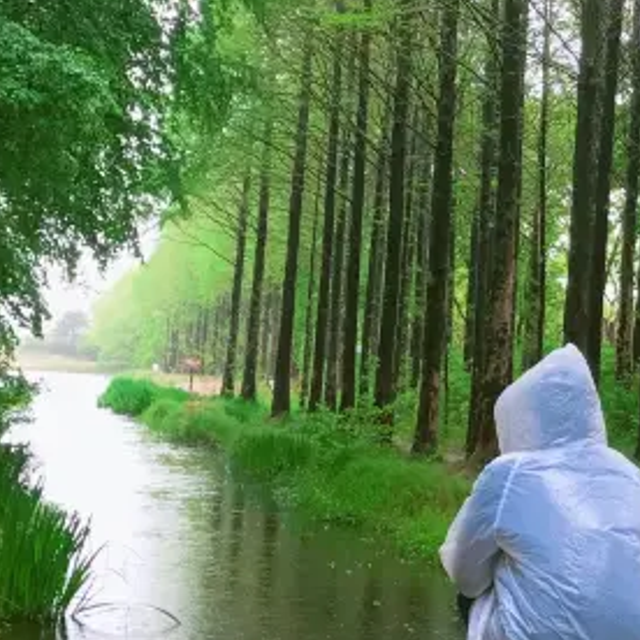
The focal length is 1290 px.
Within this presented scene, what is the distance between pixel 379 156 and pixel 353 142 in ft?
1.97

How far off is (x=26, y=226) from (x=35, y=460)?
5.93 m

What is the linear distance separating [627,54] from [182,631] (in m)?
16.6

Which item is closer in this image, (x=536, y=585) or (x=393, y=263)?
(x=536, y=585)

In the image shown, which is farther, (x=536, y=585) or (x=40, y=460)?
(x=40, y=460)

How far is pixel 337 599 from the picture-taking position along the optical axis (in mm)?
11889

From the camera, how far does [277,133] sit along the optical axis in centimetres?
2857

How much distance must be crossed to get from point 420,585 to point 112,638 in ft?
12.8

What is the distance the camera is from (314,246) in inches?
1416

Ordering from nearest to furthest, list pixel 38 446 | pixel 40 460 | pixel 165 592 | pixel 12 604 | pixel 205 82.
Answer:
pixel 12 604
pixel 165 592
pixel 205 82
pixel 40 460
pixel 38 446

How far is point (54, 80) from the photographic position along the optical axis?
15064 millimetres

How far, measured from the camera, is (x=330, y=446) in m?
20.4

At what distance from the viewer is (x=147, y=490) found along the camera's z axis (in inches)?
826

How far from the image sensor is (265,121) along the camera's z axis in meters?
27.9

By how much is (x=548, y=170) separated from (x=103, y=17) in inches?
574

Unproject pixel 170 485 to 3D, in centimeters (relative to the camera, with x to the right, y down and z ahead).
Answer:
(-244, 273, 2182)

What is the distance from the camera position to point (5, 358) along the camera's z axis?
77.8 feet

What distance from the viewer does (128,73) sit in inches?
729

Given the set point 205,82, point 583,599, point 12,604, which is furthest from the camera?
point 205,82

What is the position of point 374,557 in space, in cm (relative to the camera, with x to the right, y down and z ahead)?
(61, 263, 1436)

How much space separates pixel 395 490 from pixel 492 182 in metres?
10.2

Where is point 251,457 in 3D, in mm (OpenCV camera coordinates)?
(-1169, 2410, 22946)

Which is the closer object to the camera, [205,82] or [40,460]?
[205,82]
